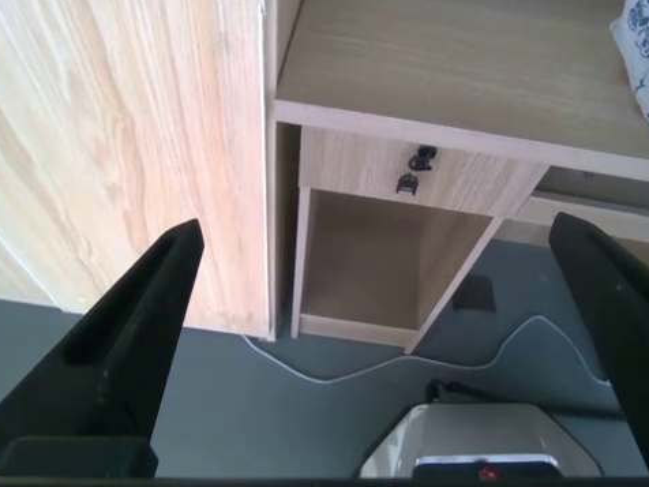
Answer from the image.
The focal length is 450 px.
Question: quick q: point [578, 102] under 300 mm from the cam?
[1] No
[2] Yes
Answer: 1

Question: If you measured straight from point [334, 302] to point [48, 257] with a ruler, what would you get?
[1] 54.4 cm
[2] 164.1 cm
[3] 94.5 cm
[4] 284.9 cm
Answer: 1

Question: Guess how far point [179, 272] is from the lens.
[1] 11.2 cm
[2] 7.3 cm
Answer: 1

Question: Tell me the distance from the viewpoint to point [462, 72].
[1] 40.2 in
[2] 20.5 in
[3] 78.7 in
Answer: 2

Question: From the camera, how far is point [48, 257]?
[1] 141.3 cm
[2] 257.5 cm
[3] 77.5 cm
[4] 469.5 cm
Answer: 3

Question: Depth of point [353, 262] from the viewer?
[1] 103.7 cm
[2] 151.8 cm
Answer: 1

